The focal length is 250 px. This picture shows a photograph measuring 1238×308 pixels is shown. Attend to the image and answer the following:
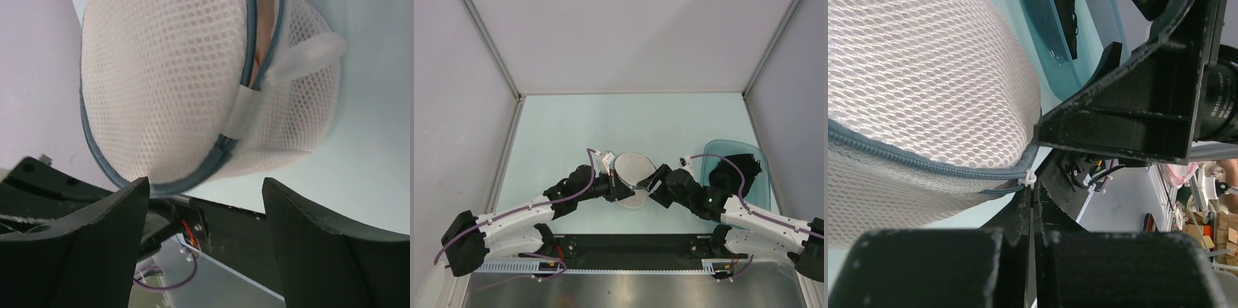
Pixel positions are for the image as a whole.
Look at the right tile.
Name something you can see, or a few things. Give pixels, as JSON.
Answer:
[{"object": "small white tie", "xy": [1030, 178]}]

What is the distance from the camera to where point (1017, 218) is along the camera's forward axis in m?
0.089

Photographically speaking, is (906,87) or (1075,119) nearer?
(906,87)

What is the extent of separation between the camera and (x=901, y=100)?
92 millimetres

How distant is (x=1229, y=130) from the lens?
0.576 feet

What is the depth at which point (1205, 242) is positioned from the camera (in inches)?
140.63

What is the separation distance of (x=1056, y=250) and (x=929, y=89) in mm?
90

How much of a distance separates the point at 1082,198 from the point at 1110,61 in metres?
0.295

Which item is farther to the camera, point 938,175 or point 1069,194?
point 1069,194

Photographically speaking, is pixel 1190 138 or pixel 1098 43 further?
pixel 1098 43

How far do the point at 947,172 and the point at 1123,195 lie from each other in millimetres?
572

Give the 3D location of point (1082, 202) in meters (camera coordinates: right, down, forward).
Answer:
(0.088, 0.086, 0.466)

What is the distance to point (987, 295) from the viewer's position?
0.030 m

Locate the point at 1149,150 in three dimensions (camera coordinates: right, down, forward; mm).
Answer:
(64, -3, 140)

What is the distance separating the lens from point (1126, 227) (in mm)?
602

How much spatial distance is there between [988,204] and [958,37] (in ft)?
0.743

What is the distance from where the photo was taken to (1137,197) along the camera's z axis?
26.50 inches

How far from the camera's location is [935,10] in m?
0.111
